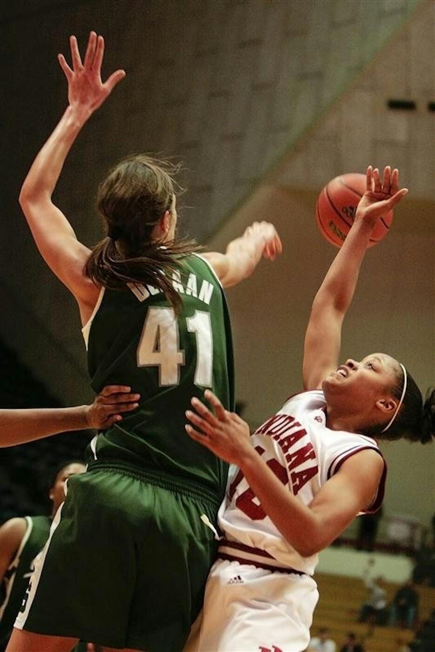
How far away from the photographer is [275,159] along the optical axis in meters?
16.9

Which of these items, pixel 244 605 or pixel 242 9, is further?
pixel 242 9

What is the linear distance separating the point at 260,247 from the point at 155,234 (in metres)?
1.71

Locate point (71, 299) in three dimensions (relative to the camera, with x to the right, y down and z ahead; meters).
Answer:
(-1.45, -0.26, 17.71)

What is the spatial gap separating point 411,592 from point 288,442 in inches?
590

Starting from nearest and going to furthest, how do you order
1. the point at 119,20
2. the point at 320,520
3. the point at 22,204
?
the point at 320,520 → the point at 22,204 → the point at 119,20

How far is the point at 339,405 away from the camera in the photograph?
4.89 meters

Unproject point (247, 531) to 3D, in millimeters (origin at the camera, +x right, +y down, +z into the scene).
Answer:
(73, 503, 4380)

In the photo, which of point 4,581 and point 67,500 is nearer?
point 67,500

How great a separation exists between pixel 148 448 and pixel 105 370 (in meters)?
0.28

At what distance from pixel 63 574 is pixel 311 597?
631mm

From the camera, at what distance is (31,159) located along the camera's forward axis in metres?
17.3

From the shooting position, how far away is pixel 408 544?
19.6 metres

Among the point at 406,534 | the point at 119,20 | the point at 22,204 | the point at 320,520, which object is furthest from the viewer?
the point at 406,534

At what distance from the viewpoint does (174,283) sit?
4.65m

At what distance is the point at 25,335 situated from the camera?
19.8 metres

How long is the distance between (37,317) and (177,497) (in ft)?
46.8

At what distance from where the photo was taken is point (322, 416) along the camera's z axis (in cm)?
487

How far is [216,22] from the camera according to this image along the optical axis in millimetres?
16276

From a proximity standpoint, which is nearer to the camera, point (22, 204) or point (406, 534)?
point (22, 204)

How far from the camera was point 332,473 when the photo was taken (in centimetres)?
440

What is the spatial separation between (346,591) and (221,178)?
5423mm

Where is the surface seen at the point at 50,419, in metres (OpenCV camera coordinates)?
(-0.45, 0.25, 4.86)
